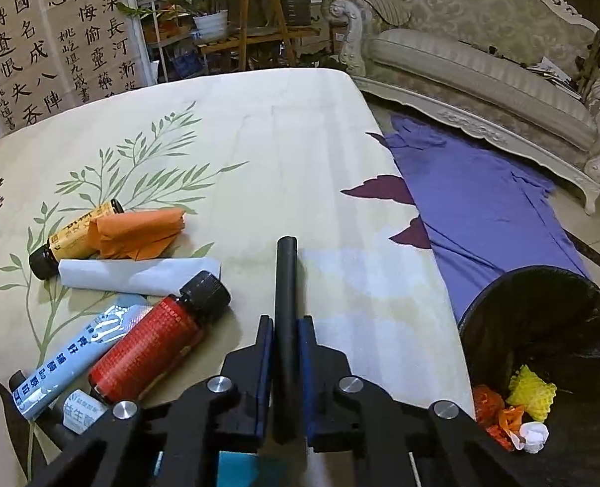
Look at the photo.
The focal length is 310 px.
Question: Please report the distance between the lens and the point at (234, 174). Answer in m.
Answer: 0.202 m

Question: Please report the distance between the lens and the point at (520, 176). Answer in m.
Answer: 1.211 m

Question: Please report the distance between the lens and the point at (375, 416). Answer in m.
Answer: 0.063 m

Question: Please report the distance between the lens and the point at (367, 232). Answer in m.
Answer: 0.165 m

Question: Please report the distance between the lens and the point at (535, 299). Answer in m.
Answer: 0.240 m

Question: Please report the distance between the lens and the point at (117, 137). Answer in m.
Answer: 0.258 m

